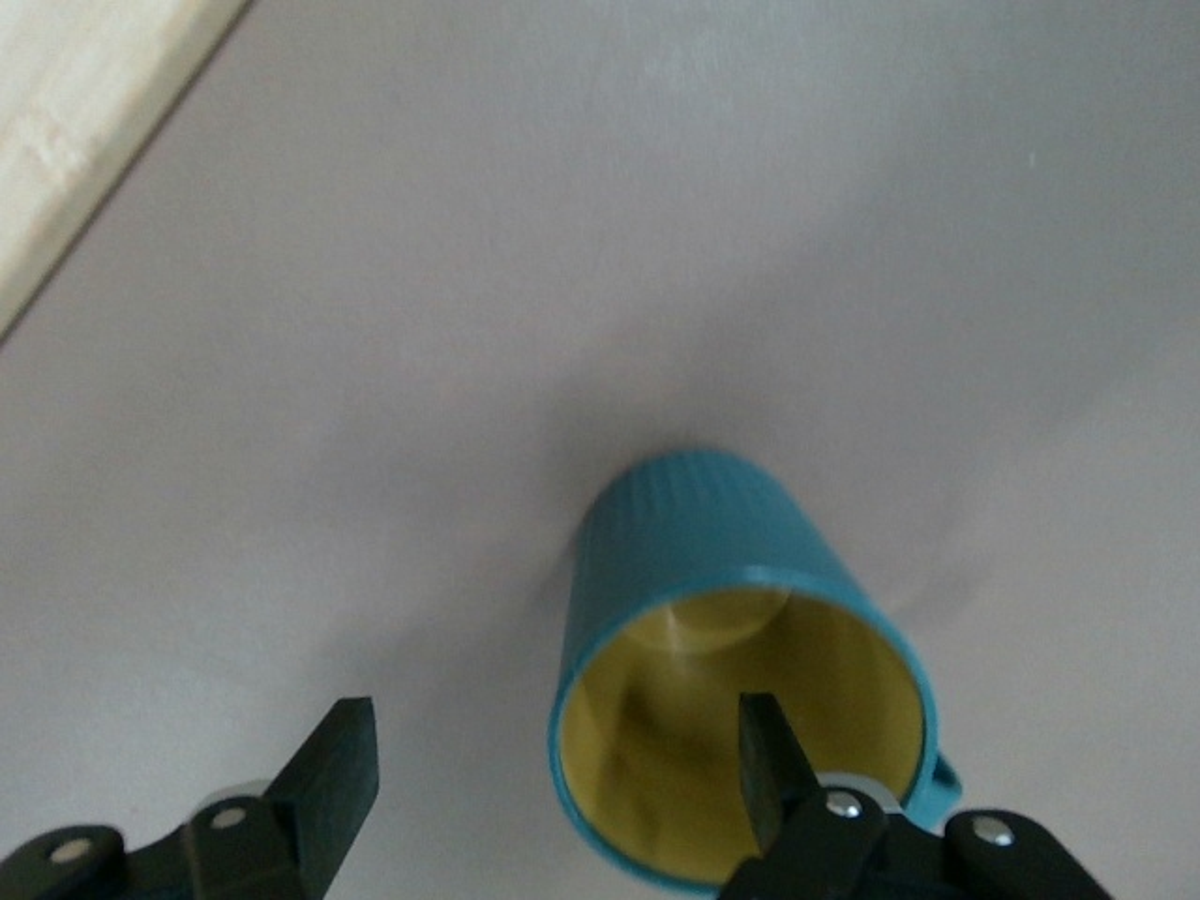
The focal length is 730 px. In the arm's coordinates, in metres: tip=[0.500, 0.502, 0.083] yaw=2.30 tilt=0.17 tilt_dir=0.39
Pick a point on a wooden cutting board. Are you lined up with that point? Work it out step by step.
Wooden cutting board: pixel (94, 70)
Going straight down, the gripper lands at: (557, 717)
Gap right in the picture ≈ -0.117 m
Gap up in the picture ≈ 0.146 m
Picture right, in the arm's axes = (cos(yaw), sin(yaw)) = (cos(2.30), sin(2.30)) = (-0.666, 0.746)
Picture up, in the arm's axes = (-sin(yaw), cos(yaw)) = (-0.746, -0.666)
Move = gap right · picture right + gap up · picture up = -0.117 · (-0.666, 0.746) + 0.146 · (-0.746, -0.666) = (-0.031, -0.185) m
Goal = tip + move = (0.500, 0.502) + (-0.031, -0.185) = (0.469, 0.317) m
Distance to move = √((-0.031)² + (-0.185)²) = 0.188 m
Lined up (within 0.02 m)? 0.188 ≥ 0.02, so no
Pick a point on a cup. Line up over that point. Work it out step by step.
Cup: pixel (747, 619)
Going straight down, the gripper lands at: (557, 717)
Gap right in the picture ≈ 0.053 m
Gap up in the picture ≈ -0.014 m, ignoring height (the point only appears above the landing spot because of the viewpoint)
Picture right, in the arm's axes = (cos(yaw), sin(yaw)) = (cos(2.30), sin(2.30)) = (-0.666, 0.746)
Picture up, in the arm's axes = (-sin(yaw), cos(yaw)) = (-0.746, -0.666)
Move = gap right · picture right + gap up · picture up = 0.053 · (-0.666, 0.746) + (-0.014) · (-0.746, -0.666) = (-0.025, 0.049) m
Goal = tip + move = (0.500, 0.502) + (-0.025, 0.049) = (0.475, 0.551) m
Distance to move = √((-0.025)² + 0.049²) = 0.055 m
Lined up already (within 0.02 m)? 0.055 ≥ 0.02, so no
